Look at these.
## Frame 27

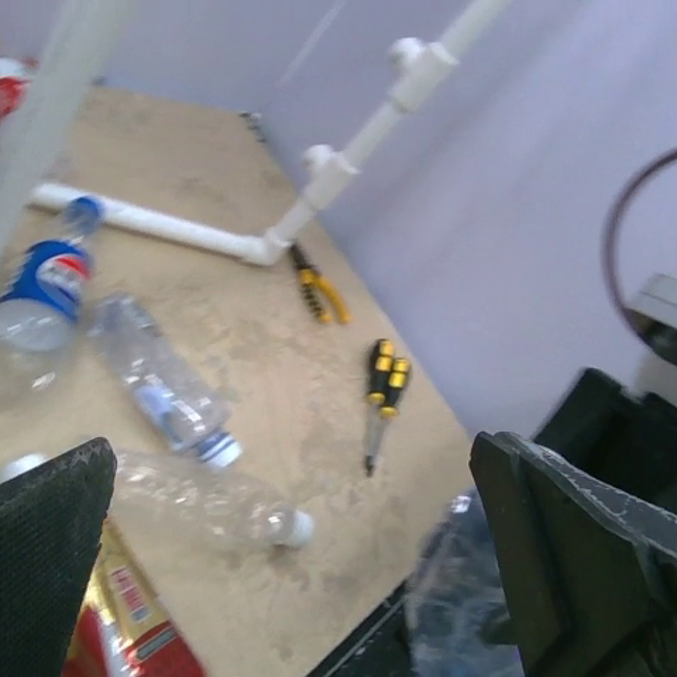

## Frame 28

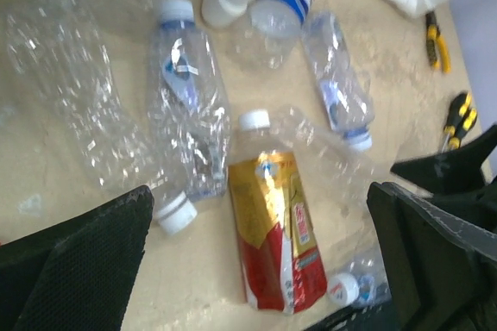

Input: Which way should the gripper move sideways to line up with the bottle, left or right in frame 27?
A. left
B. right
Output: A. left
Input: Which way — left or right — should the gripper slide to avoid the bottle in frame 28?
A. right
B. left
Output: B. left
